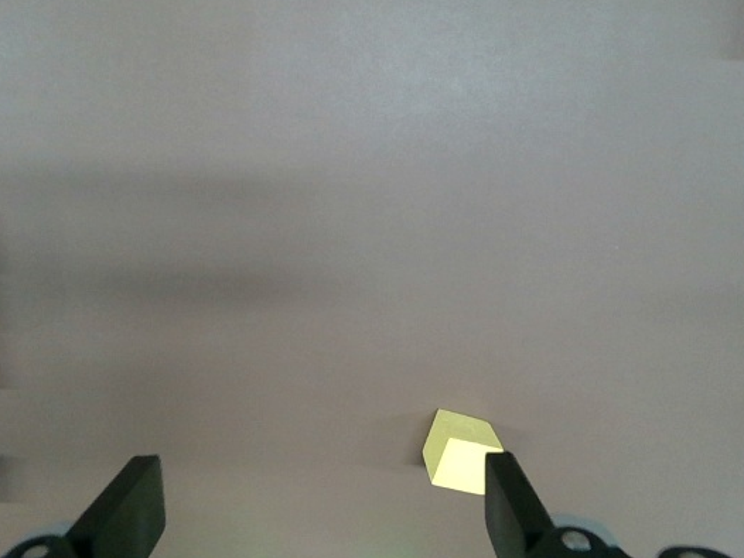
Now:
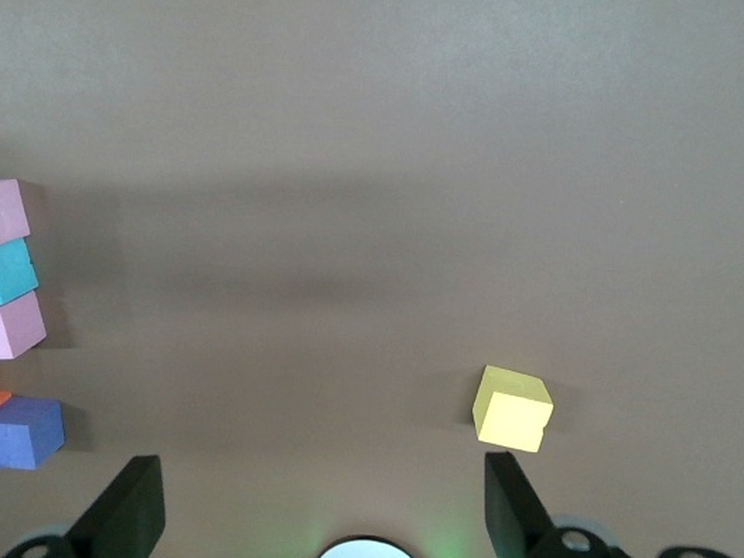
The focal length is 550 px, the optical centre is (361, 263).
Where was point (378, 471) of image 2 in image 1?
[325, 513]
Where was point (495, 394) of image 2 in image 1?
[450, 439]
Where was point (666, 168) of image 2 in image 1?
[609, 231]
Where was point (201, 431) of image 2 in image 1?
hidden
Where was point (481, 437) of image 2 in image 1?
[435, 479]
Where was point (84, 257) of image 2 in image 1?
[18, 290]
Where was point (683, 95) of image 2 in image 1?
[627, 166]
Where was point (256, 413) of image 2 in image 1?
[202, 457]
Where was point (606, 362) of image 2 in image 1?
[547, 405]
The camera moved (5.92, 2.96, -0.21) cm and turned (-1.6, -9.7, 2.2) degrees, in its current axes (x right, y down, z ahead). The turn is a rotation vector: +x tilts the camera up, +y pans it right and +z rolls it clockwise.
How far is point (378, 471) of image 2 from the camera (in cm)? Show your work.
Same point in image 1: (325, 513)
Lens distortion: small
Without the rotation = (325, 513) rotated by (1.6, 9.7, -2.2) degrees = (428, 495)
Shift in x = 428 − 378 = 50 px
Pixels from centre = 428 − 361 = 67 px
Depth = (focal length × move right − pixels from centre × move ahead) / shift = (550 × 5.92 − 67 × (-0.21)) / 50 = (3256 − (-14.07)) / 50 = 3270.07 / 50 = 65.4 cm
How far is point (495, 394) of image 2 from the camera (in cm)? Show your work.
Same point in image 1: (450, 439)
Lens distortion: small
Without the rotation = (450, 439) rotated by (1.6, 9.7, -2.2) degrees = (555, 424)
Shift in x = 555 − 495 = 60 px
Pixels from centre = 555 − 361 = 194 px
Depth = (focal length × move right − pixels from centre × move ahead) / shift = (550 × 5.92 − 194 × (-0.21)) / 60 = (3256 − (-40.74)) / 60 = 3296.74 / 60 = 54.9 cm
